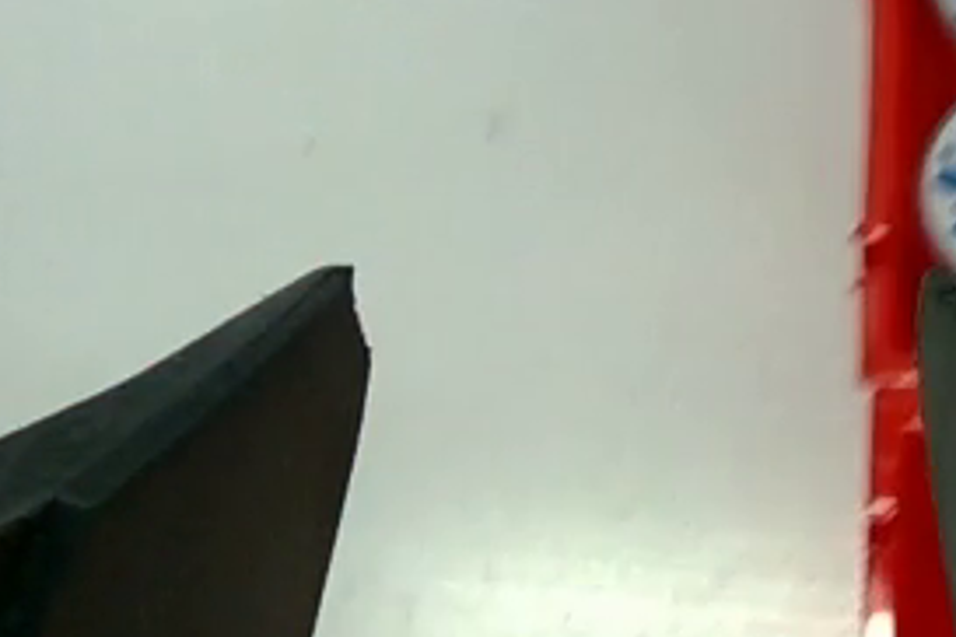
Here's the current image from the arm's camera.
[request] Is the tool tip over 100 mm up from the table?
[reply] Yes
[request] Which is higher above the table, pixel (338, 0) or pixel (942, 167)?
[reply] Pixel (942, 167)
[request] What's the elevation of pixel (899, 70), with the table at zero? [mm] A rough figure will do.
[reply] 74 mm
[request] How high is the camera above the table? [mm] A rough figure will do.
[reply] 424 mm
